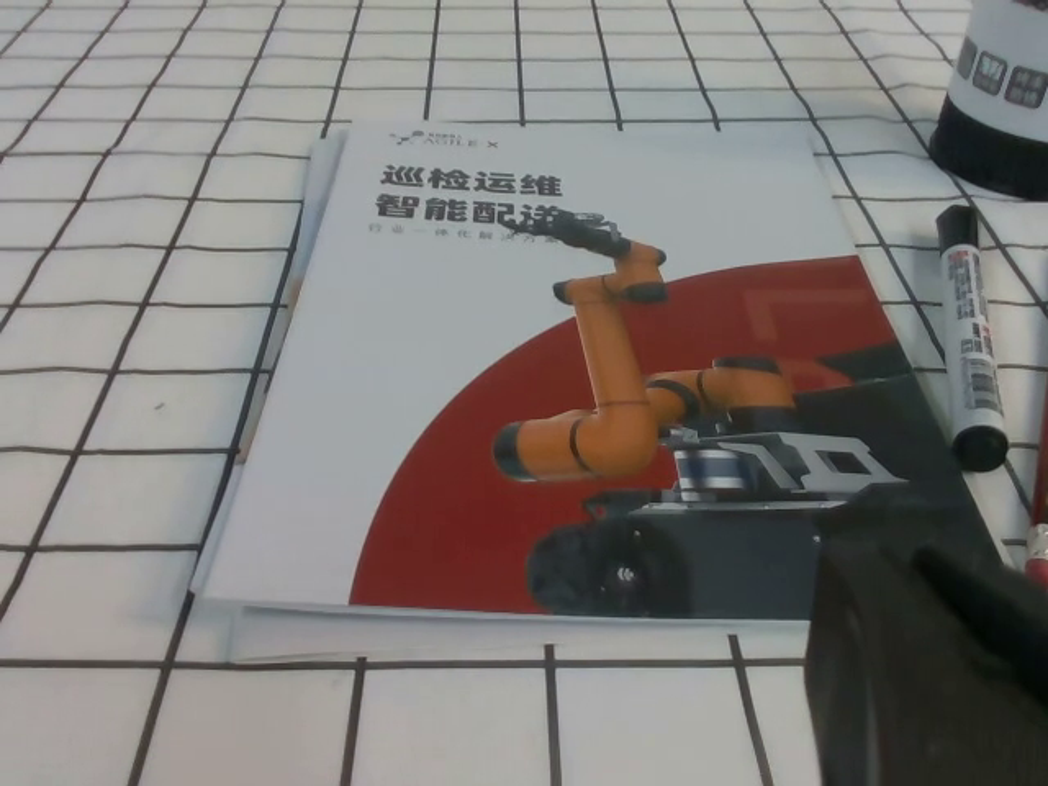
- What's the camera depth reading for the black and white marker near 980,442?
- I'd say 0.300 metres.
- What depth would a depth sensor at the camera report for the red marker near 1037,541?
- I'd estimate 0.278 metres.
